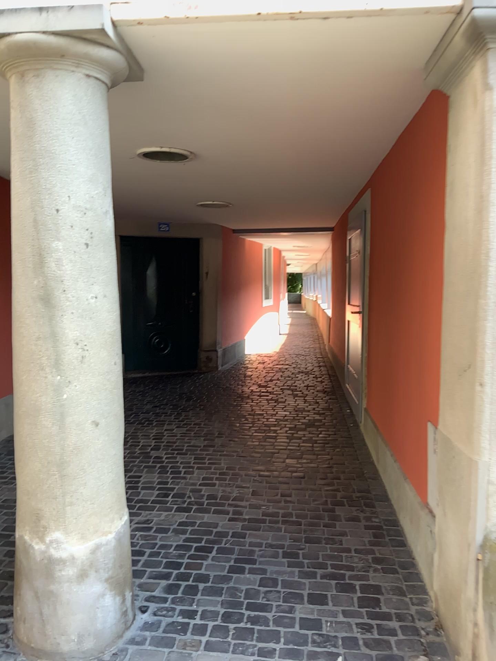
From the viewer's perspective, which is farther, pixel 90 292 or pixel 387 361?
pixel 387 361

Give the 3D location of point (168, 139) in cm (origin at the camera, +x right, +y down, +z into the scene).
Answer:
(-48, -112, 323)

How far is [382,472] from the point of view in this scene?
3.63 m

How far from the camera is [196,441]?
4.42 meters

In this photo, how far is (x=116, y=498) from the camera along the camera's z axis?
2.08 metres

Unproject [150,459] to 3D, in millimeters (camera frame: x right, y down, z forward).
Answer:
(-723, 956, 3996)

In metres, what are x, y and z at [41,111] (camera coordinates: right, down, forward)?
(-0.70, -0.74, 1.85)

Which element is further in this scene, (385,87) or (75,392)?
(385,87)

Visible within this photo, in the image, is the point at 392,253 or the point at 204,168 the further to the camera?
the point at 204,168

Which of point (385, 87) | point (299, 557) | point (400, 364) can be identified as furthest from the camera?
point (400, 364)

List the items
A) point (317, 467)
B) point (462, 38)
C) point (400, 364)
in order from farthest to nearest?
point (317, 467) → point (400, 364) → point (462, 38)

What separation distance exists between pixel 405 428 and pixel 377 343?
3.94ft

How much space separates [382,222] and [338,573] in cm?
235

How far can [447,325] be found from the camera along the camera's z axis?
204 cm

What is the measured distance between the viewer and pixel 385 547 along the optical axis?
275 cm

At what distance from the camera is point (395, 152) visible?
3.33 m

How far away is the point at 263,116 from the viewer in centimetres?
278

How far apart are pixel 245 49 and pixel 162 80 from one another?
17.8 inches

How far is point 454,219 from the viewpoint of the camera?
199 centimetres

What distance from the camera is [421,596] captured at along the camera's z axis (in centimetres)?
233

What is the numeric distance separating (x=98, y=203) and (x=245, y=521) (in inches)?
75.8

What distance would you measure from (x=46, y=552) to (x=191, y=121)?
83.9 inches

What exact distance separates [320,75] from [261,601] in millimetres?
2203
